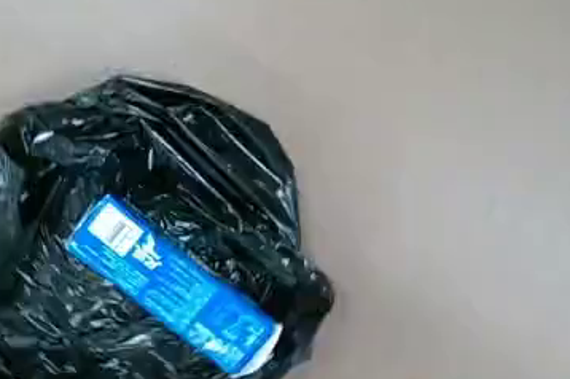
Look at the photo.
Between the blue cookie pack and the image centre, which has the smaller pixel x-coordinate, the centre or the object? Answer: the object
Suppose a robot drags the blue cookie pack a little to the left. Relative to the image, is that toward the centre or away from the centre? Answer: away from the centre
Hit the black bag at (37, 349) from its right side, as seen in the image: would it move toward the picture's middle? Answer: no
